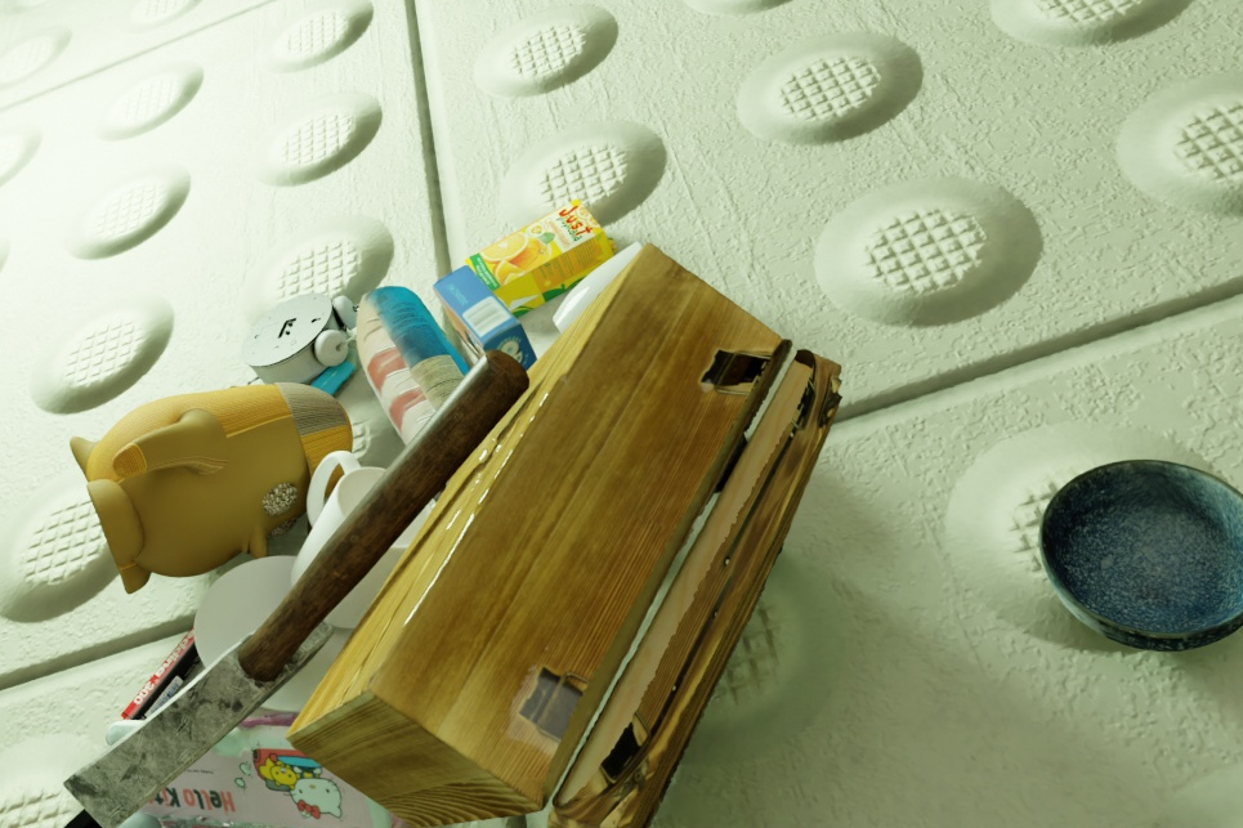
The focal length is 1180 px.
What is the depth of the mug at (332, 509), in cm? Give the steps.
Opposite edges: (369, 466), (292, 586)
True size ≈ 10.2 cm
Size in pixels = sqrt((369 - 292)^2 + (586 - 466)^2) = 143 px
Distance = focal length * true size / size in pixels = 1180 * 10.2 / 143 = 84.2 cm
